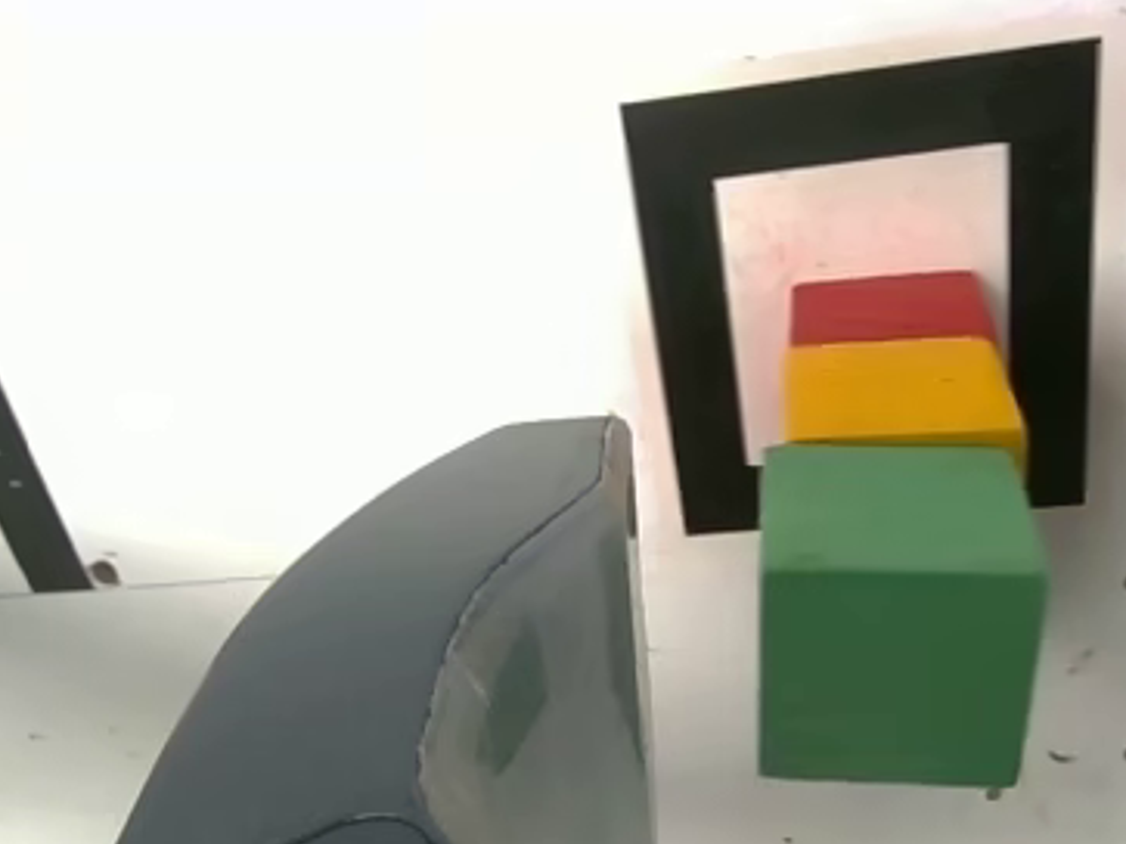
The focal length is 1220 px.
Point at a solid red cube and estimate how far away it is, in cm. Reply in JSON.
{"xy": [929, 305], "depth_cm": 25.1}
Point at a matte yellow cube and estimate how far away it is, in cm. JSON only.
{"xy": [938, 392], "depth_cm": 21.4}
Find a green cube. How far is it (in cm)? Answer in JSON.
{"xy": [904, 553], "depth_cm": 17.1}
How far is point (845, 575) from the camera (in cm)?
16.9
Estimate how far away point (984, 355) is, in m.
0.225
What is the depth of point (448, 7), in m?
0.251
